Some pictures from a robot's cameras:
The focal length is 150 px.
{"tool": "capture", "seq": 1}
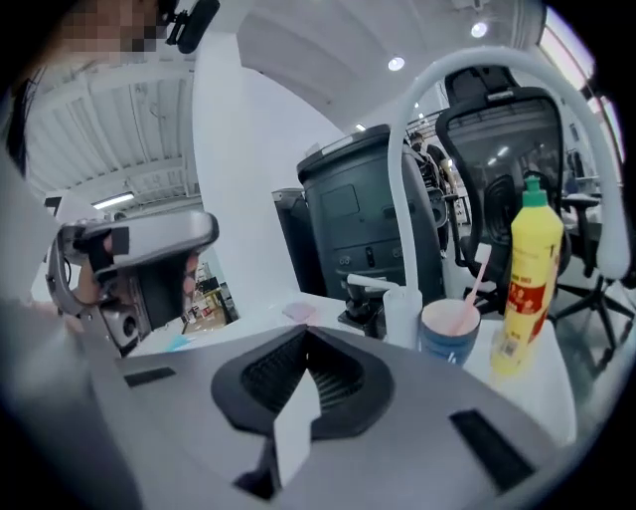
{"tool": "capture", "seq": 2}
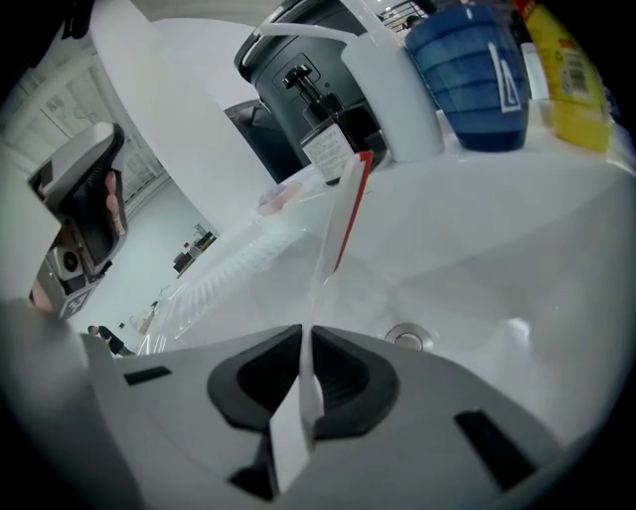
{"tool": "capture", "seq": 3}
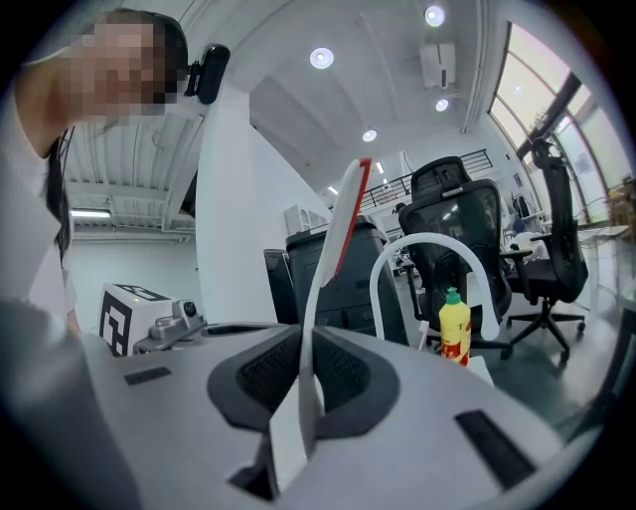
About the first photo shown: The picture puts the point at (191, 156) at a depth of 162.3cm.
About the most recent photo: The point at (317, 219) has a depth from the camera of 263.3cm.
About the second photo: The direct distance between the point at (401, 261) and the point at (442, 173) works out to 11.2cm.
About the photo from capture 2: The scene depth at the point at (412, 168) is 10.5cm.
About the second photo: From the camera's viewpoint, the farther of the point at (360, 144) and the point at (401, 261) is the point at (401, 261).
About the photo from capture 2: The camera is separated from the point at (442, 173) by 8.9cm.
